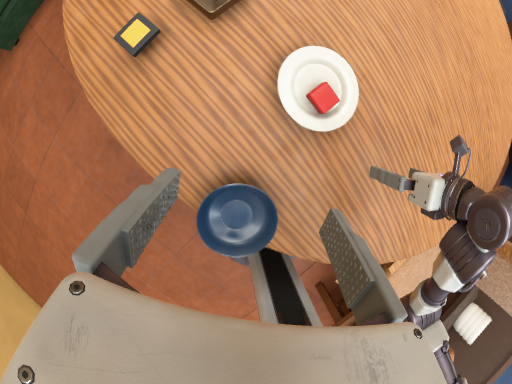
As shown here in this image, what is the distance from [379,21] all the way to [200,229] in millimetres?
675

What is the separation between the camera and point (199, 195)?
0.456 m

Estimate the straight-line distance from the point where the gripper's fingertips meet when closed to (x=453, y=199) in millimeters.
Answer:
277

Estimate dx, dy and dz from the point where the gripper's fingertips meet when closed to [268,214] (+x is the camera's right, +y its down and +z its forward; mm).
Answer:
(28, 40, 319)

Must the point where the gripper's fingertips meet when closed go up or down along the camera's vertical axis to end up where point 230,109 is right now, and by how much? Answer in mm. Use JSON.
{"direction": "up", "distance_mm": 172}

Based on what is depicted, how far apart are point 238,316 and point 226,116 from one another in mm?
1692

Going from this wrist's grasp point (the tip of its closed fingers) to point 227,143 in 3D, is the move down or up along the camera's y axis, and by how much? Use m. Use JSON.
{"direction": "up", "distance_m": 0.106}

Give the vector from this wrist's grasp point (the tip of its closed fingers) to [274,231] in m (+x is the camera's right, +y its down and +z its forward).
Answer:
(0.040, 0.075, 0.303)

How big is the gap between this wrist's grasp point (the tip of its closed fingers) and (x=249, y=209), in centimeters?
32.9

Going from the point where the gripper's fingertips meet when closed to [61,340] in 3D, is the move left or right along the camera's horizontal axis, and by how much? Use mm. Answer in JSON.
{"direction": "left", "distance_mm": 36}

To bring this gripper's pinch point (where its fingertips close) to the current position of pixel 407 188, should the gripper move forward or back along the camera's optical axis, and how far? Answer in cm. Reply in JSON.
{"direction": "forward", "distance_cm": 13.8}

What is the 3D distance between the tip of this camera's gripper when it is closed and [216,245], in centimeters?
33.9

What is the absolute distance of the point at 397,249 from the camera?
59.8 cm

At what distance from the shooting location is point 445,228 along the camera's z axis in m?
0.623

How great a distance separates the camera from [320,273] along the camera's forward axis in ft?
5.166

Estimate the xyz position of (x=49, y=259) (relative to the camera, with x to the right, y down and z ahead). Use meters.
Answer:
(-1.819, 0.595, 1.232)

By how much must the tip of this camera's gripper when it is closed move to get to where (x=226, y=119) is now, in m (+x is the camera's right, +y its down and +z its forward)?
(-0.058, -0.153, 0.269)

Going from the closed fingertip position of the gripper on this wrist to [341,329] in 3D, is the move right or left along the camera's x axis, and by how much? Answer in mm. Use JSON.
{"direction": "right", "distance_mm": 23}

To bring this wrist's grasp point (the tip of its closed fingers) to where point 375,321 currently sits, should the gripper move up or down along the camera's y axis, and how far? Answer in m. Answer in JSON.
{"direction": "down", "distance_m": 0.043}

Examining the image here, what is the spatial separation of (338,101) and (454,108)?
0.521 metres
